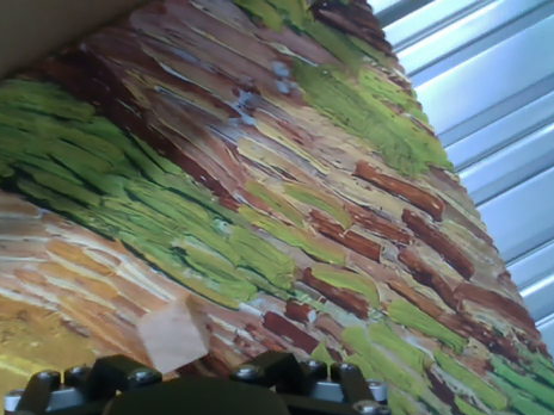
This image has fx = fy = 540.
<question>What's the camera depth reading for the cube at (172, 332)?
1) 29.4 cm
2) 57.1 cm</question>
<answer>1</answer>
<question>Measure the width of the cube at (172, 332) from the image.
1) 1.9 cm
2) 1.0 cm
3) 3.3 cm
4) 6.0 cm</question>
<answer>3</answer>
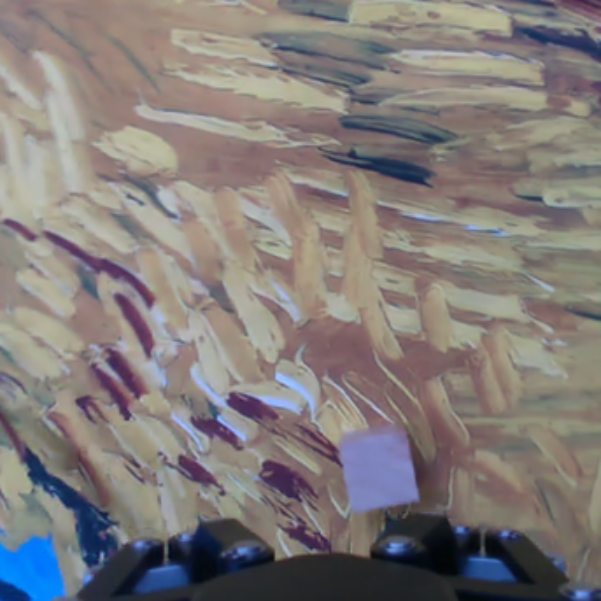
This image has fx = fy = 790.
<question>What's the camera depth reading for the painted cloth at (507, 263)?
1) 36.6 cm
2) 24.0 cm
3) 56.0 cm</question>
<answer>1</answer>
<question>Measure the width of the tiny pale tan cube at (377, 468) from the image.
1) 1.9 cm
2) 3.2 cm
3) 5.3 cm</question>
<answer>2</answer>
